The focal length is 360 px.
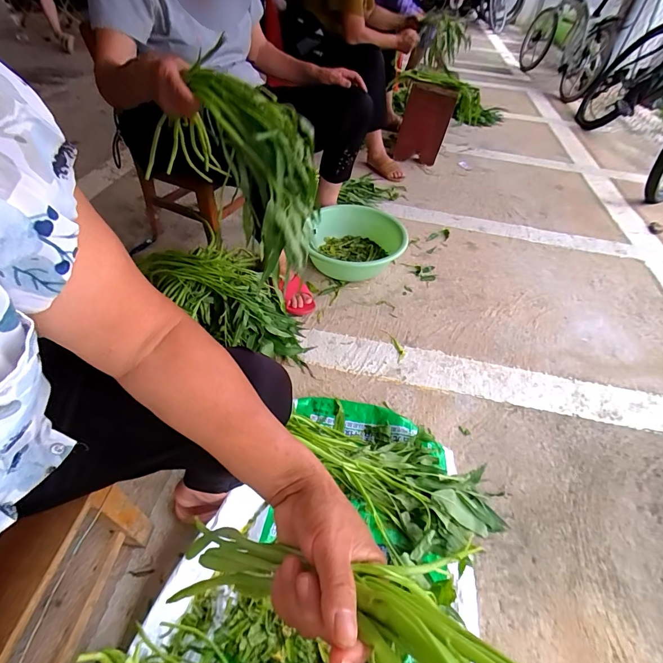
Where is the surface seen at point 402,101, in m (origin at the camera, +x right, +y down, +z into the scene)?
(0.375, -1.213, 1.917)

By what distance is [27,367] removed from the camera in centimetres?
22.6

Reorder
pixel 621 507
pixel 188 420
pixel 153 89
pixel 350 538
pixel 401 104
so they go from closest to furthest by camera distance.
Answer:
pixel 350 538 → pixel 188 420 → pixel 153 89 → pixel 621 507 → pixel 401 104

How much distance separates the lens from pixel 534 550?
695mm

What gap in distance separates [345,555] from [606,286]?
1.40m

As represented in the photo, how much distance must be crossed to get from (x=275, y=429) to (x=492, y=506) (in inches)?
24.81

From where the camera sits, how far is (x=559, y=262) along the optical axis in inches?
51.89

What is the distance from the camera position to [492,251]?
134.2cm

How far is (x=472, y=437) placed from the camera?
2.757 feet

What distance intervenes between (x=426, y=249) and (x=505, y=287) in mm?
302

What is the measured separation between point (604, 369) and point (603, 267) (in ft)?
1.68

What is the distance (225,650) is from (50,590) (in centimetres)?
30.5

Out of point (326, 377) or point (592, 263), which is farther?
point (592, 263)

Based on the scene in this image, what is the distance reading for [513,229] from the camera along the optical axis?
56.45 inches

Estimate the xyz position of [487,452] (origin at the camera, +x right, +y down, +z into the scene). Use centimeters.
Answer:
(35.1, 27.2, 81.8)

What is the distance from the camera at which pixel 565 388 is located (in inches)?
37.69

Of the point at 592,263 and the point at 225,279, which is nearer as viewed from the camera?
the point at 225,279

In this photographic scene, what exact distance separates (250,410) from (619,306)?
1338mm

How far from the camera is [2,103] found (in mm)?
174

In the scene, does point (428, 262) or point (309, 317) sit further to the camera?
point (428, 262)

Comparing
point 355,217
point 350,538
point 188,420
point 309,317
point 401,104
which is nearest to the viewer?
point 350,538

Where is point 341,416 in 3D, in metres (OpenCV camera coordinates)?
(0.023, 0.195, 0.834)

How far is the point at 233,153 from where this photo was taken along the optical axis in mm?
618
